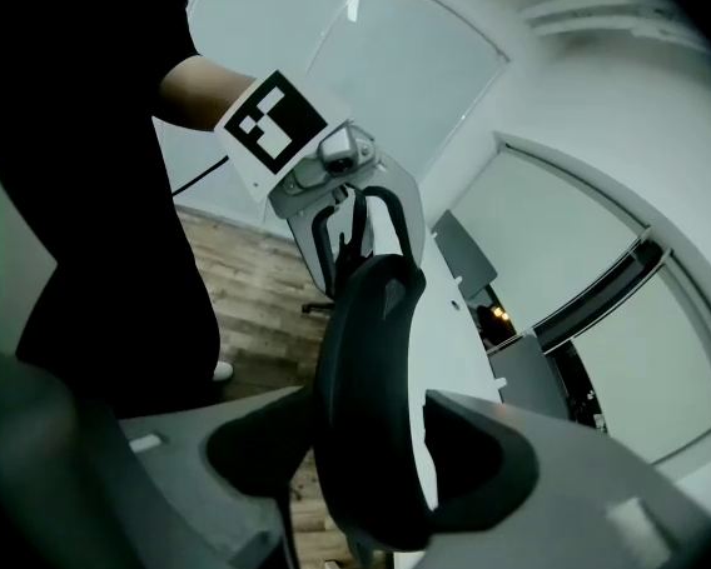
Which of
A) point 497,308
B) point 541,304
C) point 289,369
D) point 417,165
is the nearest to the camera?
point 541,304

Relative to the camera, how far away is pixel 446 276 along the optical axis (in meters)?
1.138

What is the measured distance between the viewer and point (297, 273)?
168.1 cm

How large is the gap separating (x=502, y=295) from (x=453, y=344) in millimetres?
549

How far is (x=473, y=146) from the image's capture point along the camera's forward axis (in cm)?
126.1

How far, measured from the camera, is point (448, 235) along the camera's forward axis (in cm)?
133.4

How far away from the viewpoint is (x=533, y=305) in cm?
77.0

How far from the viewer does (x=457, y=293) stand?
1069mm

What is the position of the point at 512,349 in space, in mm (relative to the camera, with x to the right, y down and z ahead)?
(703, 285, 662)

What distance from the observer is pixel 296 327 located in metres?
1.353

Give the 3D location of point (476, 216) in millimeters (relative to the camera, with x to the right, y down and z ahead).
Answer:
(975, -564, 1336)

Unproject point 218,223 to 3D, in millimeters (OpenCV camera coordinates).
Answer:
(-1327, -605, 1586)

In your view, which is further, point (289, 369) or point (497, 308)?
point (289, 369)

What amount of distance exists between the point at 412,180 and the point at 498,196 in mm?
1575

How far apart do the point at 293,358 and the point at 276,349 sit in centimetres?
13.2

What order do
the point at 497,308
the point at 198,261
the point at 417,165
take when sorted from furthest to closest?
the point at 417,165, the point at 198,261, the point at 497,308

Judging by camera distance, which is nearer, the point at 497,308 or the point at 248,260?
the point at 497,308

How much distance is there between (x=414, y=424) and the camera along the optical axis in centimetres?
45.6

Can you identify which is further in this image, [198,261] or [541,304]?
[198,261]

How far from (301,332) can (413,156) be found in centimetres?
168.3

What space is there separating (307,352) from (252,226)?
1352 mm

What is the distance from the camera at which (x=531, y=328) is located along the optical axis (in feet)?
2.465

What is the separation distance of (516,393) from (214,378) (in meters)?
1.521
